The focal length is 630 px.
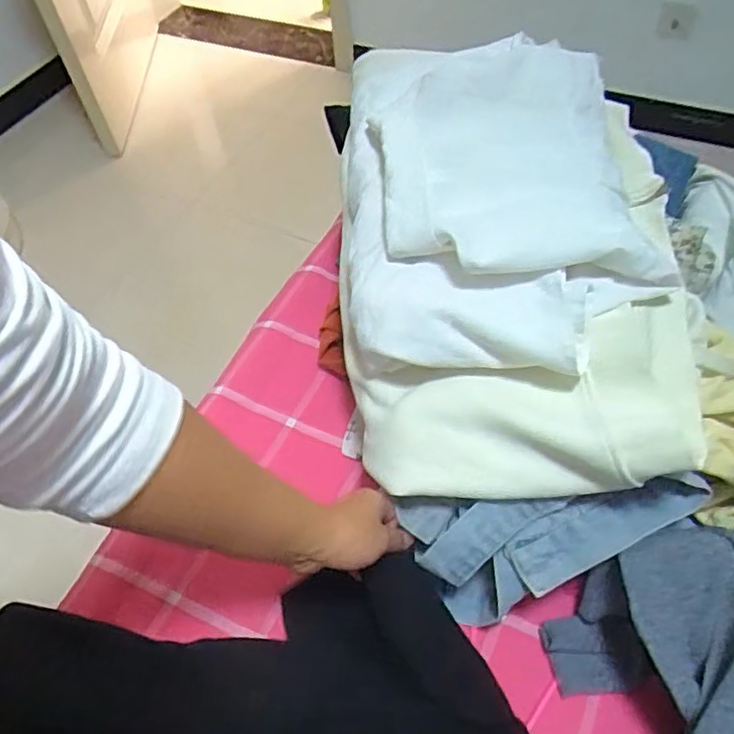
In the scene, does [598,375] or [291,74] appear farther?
[291,74]

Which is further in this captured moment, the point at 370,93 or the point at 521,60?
the point at 370,93

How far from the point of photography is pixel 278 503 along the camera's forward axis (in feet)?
1.427

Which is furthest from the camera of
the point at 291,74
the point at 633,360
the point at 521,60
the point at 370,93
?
the point at 291,74

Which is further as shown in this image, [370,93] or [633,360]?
[370,93]

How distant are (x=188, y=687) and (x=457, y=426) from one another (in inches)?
11.85

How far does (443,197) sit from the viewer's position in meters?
0.574

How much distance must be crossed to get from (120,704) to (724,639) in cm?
45.7

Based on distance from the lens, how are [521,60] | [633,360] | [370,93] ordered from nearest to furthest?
[633,360], [521,60], [370,93]

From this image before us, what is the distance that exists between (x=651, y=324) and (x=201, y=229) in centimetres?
143.3

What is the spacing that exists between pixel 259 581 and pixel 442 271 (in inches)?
13.52

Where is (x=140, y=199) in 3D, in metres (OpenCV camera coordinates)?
(-0.632, -0.467, 1.746)

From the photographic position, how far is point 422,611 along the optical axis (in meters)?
0.556

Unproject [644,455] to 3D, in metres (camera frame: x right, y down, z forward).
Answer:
(0.201, 0.064, 0.454)

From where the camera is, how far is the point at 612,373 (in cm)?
49.9

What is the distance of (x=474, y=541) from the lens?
0.513 metres

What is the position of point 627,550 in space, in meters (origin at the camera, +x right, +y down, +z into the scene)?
(0.207, 0.146, 0.497)

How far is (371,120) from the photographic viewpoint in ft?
2.117

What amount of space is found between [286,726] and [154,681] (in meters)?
0.111

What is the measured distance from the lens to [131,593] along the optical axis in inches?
23.28

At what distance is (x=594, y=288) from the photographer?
0.514m

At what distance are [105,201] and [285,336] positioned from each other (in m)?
1.253

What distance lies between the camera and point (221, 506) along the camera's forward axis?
40.5cm
